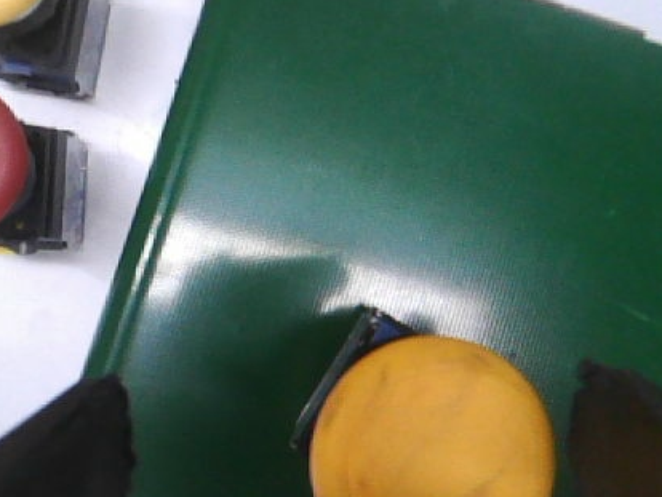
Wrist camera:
### Compared with the surface at [32, 491], is the surface at [224, 106] closer to the camera?
No.

### Give me the range from the camera to the surface at [43, 151].
0.219 m.

### What is the distance between the camera and the surface at [328, 85]?
0.196 m.

### So how far away from us is the surface at [231, 90] in this picture?
0.195 m.

### Not the pixel distance, the real one: how far is the surface at [642, 50] from the surface at [43, 151]?
0.162 m.

### How far apart, point to point, are the surface at [224, 106] and the surface at [328, 85]?
0.026 m.

### Taking depth into account, what's the distance between the surface at [231, 90] and the surface at [272, 400]?
0.077 m.

